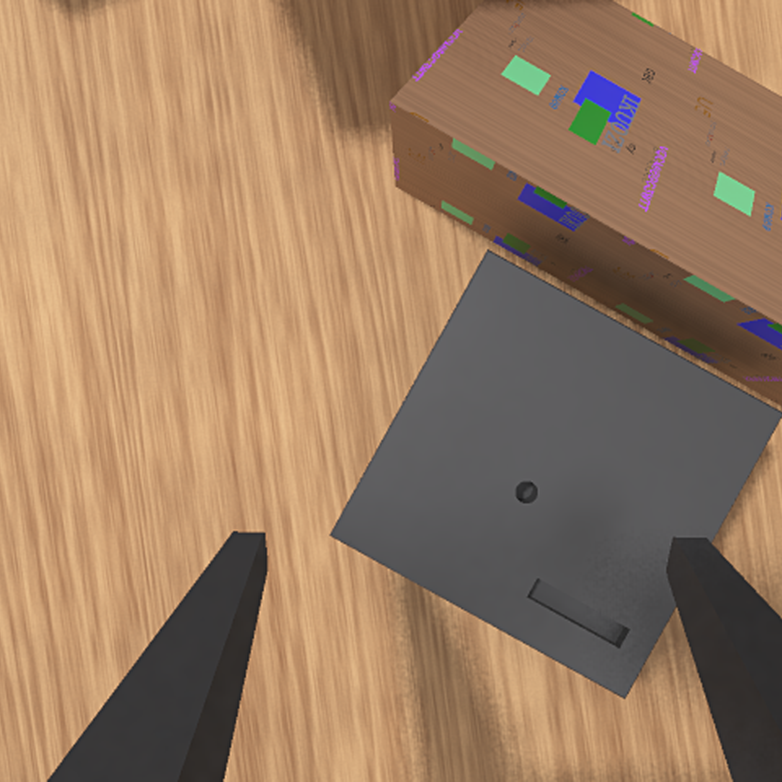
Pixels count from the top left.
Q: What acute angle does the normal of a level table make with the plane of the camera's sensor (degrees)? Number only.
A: 89
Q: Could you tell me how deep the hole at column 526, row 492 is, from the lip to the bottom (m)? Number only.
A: 0.009
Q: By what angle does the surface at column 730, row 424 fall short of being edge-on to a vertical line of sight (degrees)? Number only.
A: 90
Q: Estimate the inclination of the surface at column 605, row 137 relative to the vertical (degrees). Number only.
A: 49
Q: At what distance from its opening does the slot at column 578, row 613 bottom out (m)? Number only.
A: 0.004
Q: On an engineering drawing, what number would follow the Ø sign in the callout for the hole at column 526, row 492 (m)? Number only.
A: 0.006
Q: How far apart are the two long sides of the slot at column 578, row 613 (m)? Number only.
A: 0.005
